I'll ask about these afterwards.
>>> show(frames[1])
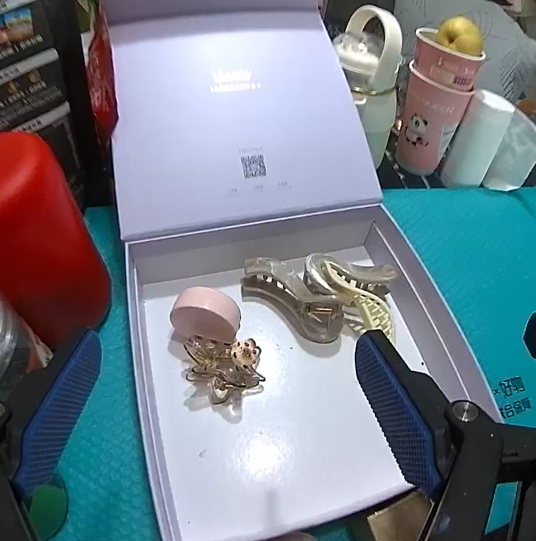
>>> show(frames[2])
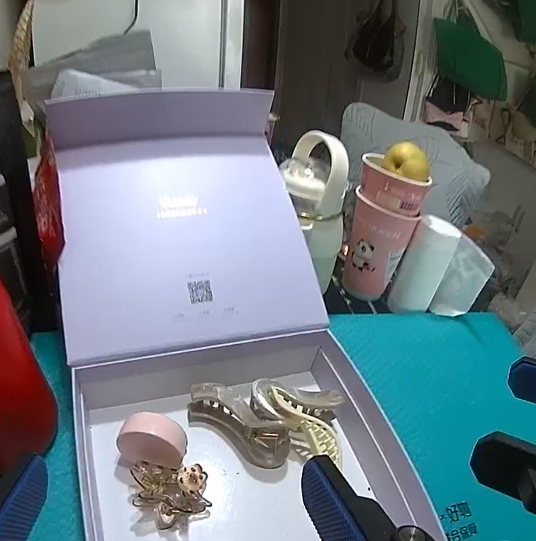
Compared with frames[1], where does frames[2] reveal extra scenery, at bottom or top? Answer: top
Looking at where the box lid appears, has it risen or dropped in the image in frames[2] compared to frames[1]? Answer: dropped
